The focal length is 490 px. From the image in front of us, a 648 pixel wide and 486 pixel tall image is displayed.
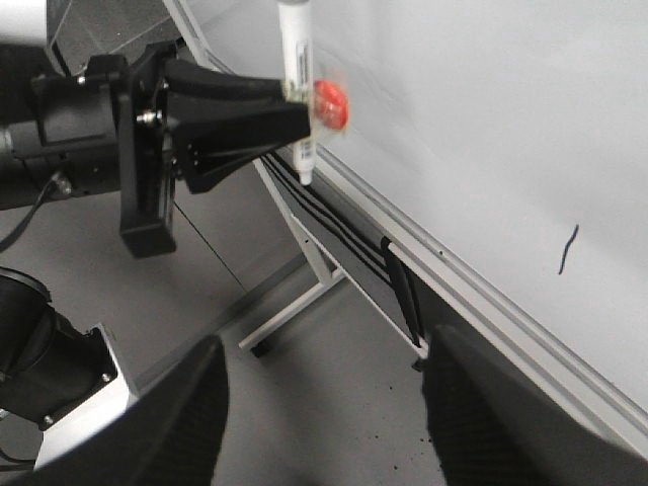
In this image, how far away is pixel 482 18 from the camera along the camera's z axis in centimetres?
21.6

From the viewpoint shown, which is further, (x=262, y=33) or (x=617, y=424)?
(x=262, y=33)

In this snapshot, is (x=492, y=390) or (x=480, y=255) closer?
(x=492, y=390)

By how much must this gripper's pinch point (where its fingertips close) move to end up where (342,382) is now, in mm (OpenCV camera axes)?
(37, 359, 1178)

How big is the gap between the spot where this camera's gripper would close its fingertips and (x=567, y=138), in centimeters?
16.2

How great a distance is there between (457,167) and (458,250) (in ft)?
0.339

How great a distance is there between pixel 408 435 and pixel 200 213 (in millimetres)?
710

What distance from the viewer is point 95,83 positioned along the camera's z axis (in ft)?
0.768

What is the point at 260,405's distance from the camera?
1322 millimetres

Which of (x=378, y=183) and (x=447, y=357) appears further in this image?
(x=378, y=183)

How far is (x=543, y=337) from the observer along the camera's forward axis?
0.359 meters

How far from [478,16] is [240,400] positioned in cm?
129.2

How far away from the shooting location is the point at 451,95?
26.9 cm

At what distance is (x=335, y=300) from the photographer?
4.744 ft

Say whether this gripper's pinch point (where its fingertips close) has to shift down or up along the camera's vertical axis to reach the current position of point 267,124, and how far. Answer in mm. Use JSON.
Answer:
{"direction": "up", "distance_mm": 87}

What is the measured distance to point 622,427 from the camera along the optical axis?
1.156ft

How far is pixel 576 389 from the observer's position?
37.5cm

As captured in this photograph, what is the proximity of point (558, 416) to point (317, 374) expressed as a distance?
1300mm

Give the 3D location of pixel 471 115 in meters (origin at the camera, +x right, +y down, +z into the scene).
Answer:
(0.076, -0.062, 0.266)

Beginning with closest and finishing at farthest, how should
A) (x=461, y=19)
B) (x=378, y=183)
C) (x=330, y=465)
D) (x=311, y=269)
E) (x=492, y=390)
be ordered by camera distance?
(x=492, y=390) → (x=461, y=19) → (x=378, y=183) → (x=330, y=465) → (x=311, y=269)

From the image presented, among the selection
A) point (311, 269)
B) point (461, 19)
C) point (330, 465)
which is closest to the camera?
point (461, 19)

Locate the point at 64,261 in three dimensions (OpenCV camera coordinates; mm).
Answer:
(-548, 61, 1038)

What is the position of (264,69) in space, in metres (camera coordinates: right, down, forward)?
(-0.069, -0.177, 0.541)

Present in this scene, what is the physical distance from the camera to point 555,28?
188mm

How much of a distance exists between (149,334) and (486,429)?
1.354m

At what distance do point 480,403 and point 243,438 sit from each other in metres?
1.323

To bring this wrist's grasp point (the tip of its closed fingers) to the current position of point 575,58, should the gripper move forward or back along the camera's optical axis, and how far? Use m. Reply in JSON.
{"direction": "forward", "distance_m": 0.072}
